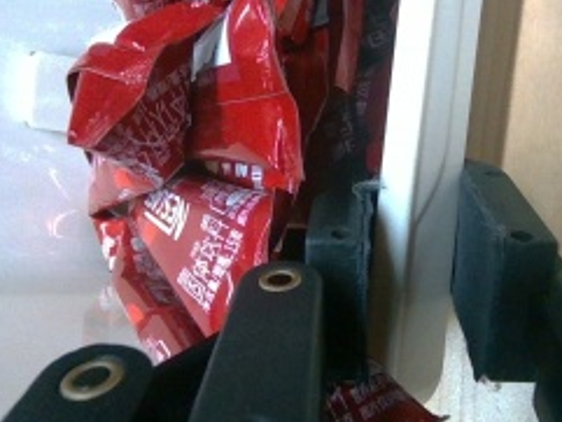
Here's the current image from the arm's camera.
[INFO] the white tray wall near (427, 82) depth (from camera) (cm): 8.2
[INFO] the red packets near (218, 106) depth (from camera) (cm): 9.5
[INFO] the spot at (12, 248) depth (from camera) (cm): 18.0
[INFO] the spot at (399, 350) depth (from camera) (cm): 9.0
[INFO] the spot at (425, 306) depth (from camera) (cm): 9.0
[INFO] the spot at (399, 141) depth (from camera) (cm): 8.5
